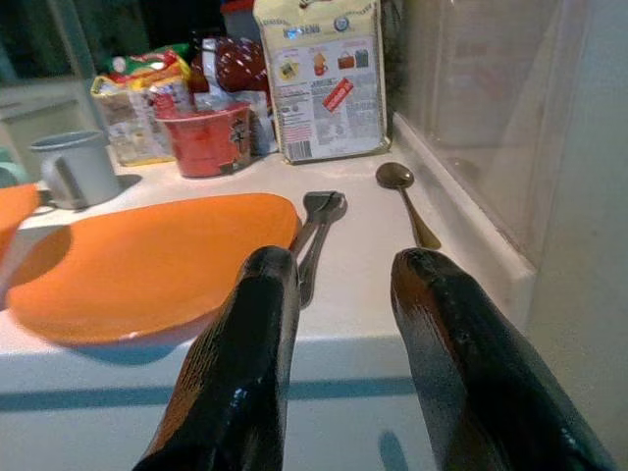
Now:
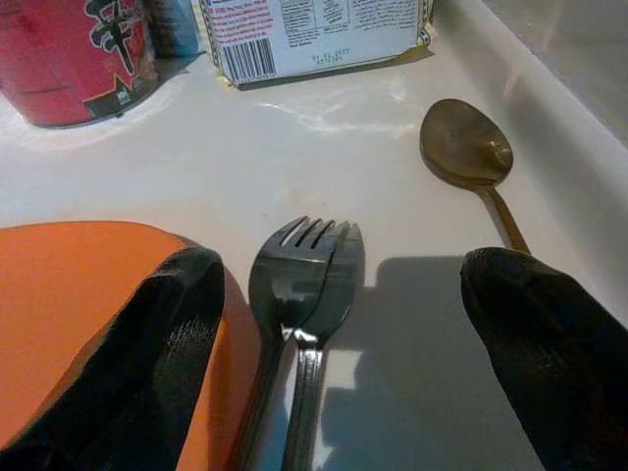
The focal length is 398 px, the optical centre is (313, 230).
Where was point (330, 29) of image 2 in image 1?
[338, 137]
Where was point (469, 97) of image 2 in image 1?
[400, 163]
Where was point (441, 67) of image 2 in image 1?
[391, 155]
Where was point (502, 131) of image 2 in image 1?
[411, 172]
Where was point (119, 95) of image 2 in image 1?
[233, 164]
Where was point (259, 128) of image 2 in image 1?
[303, 176]
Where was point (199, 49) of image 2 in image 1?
[270, 150]
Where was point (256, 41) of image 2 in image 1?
[303, 141]
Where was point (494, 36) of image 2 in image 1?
[410, 139]
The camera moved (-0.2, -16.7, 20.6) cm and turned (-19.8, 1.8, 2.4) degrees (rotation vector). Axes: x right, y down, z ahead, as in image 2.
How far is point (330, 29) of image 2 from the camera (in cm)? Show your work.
Same point in image 1: (338, 137)
Lens distortion: small
With the camera's turn undone = (338, 137) rotated by (19.8, -1.8, -2.4) degrees = (321, -29)
Shift in y = -29 − 29 = -58 px
Pixels from centre = -29 − 230 = -259 px
Depth = (focal length × move down − pixels from centre × move ahead) ÷ shift = (398 × (-16.7) − (-259) × 20.6) ÷ (-58) = (-6646.6 − (-5335.4)) ÷ (-58) = -1311.2 ÷ (-58) = 22.6 cm
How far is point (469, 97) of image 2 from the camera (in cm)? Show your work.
Same point in image 1: (400, 163)
Lens distortion: small
With the camera's turn undone = (400, 163) rotated by (19.8, -1.8, -2.4) degrees = (391, 3)
Shift in y = 3 − 97 = -94 px
Pixels from centre = 3 − 230 = -227 px
Depth = (focal length × move down − pixels from centre × move ahead) ÷ shift = (398 × (-16.7) − (-227) × 20.6) ÷ (-94) = (-6646.6 − (-4676.2)) ÷ (-94) = -1970.4 ÷ (-94) = 21.0 cm
